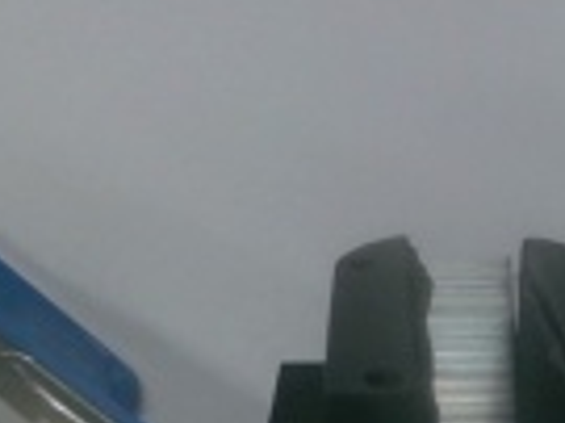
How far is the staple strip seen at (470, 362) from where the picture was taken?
About 9.1cm.

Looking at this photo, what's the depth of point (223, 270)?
I'd estimate 20.7cm.

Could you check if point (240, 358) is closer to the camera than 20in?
yes

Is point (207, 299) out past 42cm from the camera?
no

